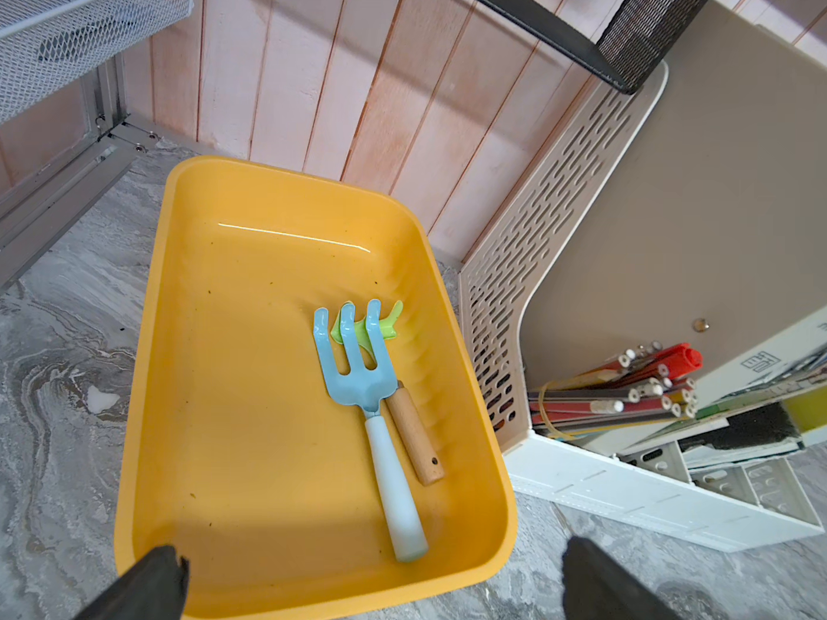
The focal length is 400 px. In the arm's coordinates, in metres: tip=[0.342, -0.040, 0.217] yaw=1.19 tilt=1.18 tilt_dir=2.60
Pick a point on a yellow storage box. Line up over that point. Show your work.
Yellow storage box: at (243, 400)
Spot straight below the gripper: (274, 616)
Error right in the picture ≈ -0.035 m
Error up in the picture ≈ 0.141 m
Picture right, in the arm's axes = (cos(yaw), sin(yaw)) = (cos(1.19), sin(1.19)) = (0.372, 0.928)
Picture up, in the arm's axes = (-sin(yaw), cos(yaw)) = (-0.928, 0.372)
Move = error right × picture right + error up × picture up = -0.035 × (0.372, 0.928) + 0.141 × (-0.928, 0.372) = (-0.144, 0.020) m
New position = tip + move = (0.342, -0.040) + (-0.144, 0.020) = (0.198, -0.020) m
Distance to move = √((-0.144)² + 0.020²) = 0.145 m
Lined up before moving (within 0.02 m)? 0.145 ≥ 0.02, so no
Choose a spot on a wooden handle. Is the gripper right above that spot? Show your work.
Wooden handle: at (417, 438)
Spot straight below the gripper: (274, 616)
Error right in the picture ≈ 0.109 m
Error up in the picture ≈ 0.124 m
Picture right, in the arm's axes = (cos(yaw), sin(yaw)) = (cos(1.19), sin(1.19)) = (0.372, 0.928)
Picture up, in the arm's axes = (-sin(yaw), cos(yaw)) = (-0.928, 0.372)
Move = error right × picture right + error up × picture up = 0.109 × (0.372, 0.928) + 0.124 × (-0.928, 0.372) = (-0.075, 0.147) m
New position = tip + move = (0.342, -0.040) + (-0.075, 0.147) = (0.267, 0.107) m
Distance to move = √((-0.075)² + 0.147²) = 0.165 m
Lined up (within 0.02 m)? 0.165 ≥ 0.02, so no
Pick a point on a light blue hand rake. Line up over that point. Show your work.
Light blue hand rake: at (370, 376)
Spot straight below the gripper: (274, 616)
Error right in the picture ≈ 0.068 m
Error up in the picture ≈ 0.175 m
Picture right, in the arm's axes = (cos(yaw), sin(yaw)) = (cos(1.19), sin(1.19)) = (0.372, 0.928)
Picture up, in the arm's axes = (-sin(yaw), cos(yaw)) = (-0.928, 0.372)
Move = error right × picture right + error up × picture up = 0.068 × (0.372, 0.928) + 0.175 × (-0.928, 0.372) = (-0.137, 0.128) m
New position = tip + move = (0.342, -0.040) + (-0.137, 0.128) = (0.205, 0.088) m
Distance to move = √((-0.137)² + 0.128²) = 0.187 m
Lined up before moving (within 0.02 m)? 0.187 ≥ 0.02, so no
